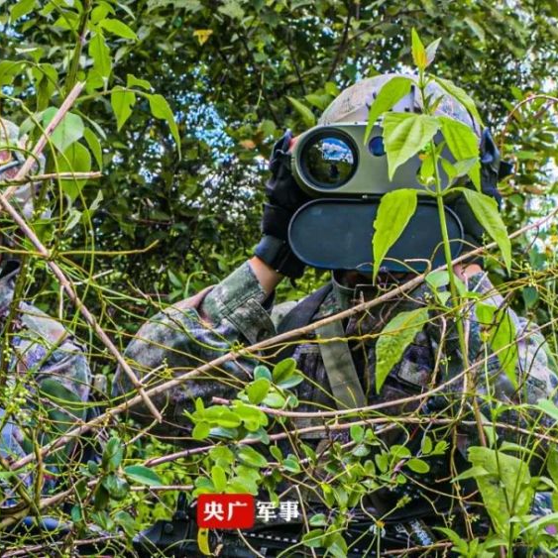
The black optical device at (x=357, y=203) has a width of 22 cm.
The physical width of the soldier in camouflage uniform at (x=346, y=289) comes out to 51 cm.
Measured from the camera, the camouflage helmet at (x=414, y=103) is 204 cm away.
